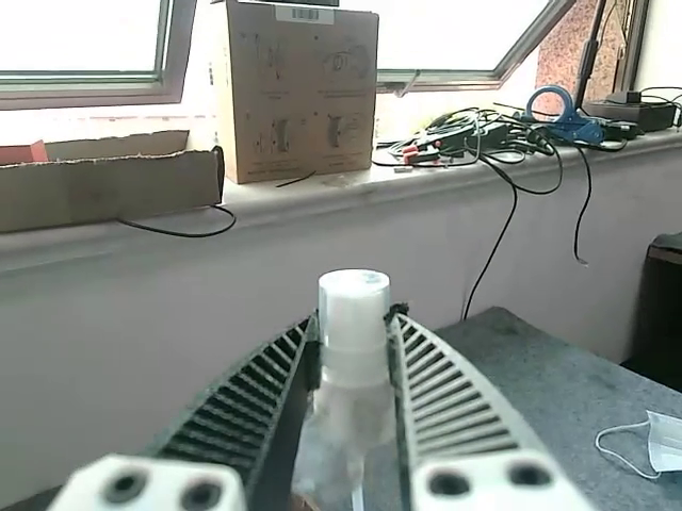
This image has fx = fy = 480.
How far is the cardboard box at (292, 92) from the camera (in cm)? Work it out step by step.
Real size ≈ 18.2 cm
Edge pixels: (216, 91), (375, 94)
Size in pixels = √((375 - 216)² + (94 - 91)²) = 159 px
Distance from the camera = focal length × real size / size in pixels = 480 × 18.2 / 159 = 54.9 cm
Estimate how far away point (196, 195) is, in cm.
41.1
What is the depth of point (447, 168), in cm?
61.5
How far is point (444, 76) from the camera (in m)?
1.09
